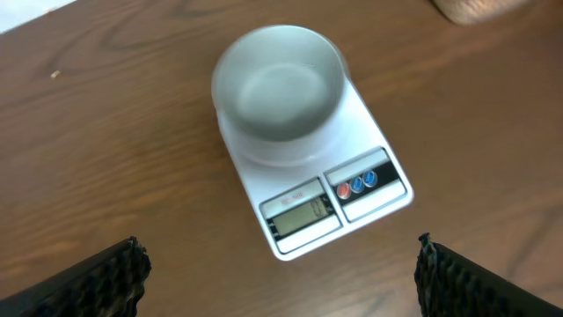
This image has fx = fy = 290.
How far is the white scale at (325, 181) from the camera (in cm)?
29.8
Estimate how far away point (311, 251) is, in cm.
29.0
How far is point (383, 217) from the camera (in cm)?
29.3
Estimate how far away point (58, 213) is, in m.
0.329
